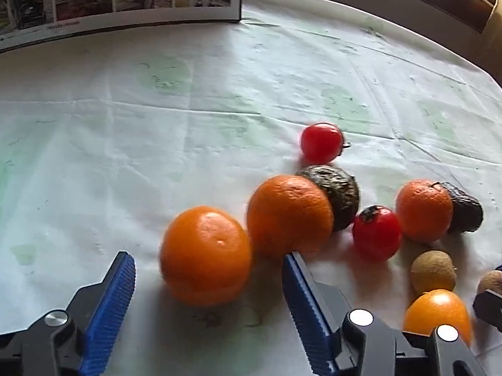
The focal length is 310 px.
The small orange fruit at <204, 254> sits 107 mm from the camera.
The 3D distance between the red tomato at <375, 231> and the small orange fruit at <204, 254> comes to 88 mm.
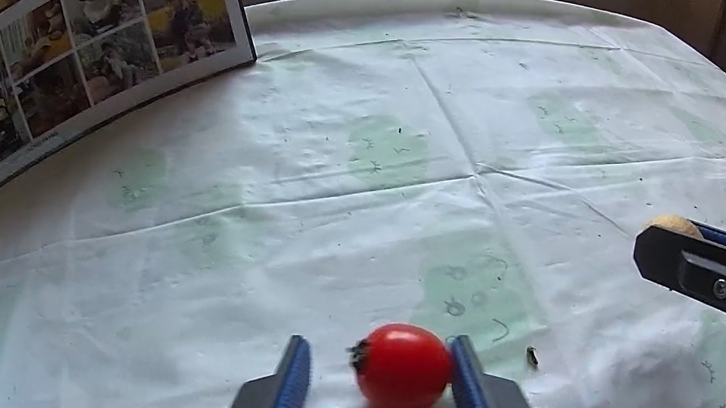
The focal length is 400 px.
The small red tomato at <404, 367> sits 110 mm from the camera.
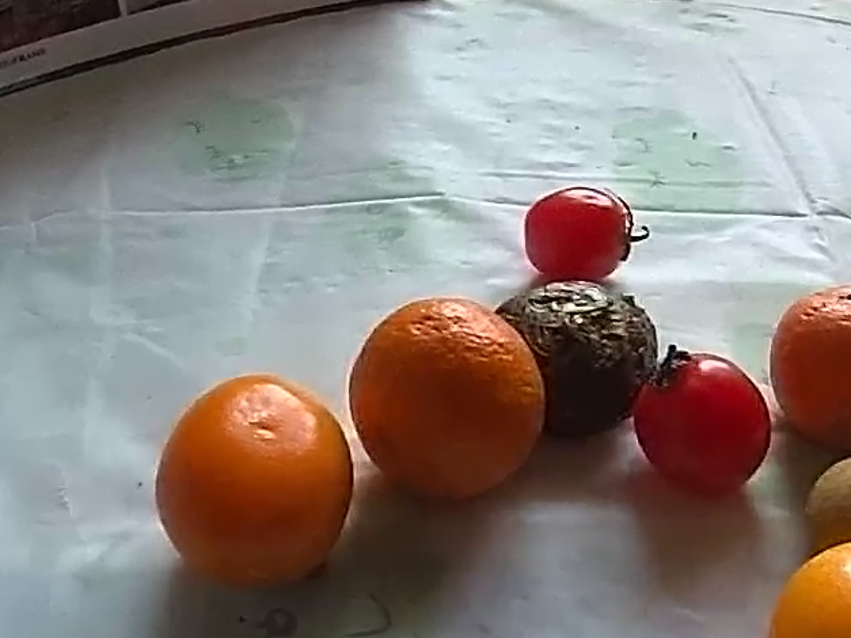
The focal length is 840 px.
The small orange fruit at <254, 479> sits 141 mm from the camera.
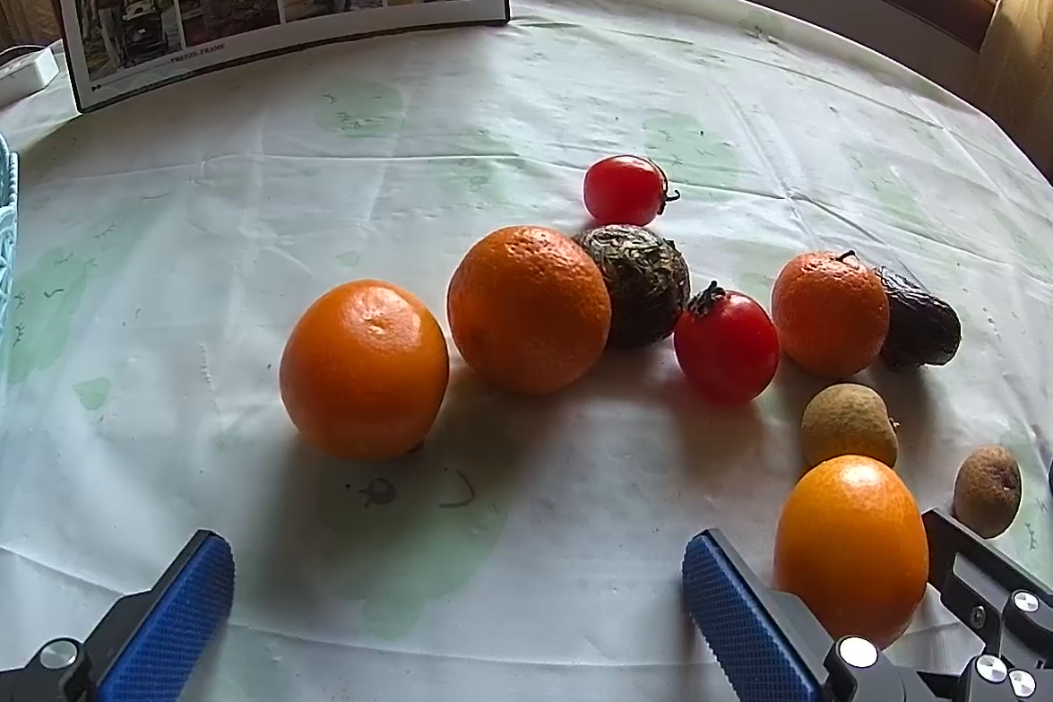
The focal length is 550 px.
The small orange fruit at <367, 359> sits 106 mm from the camera.
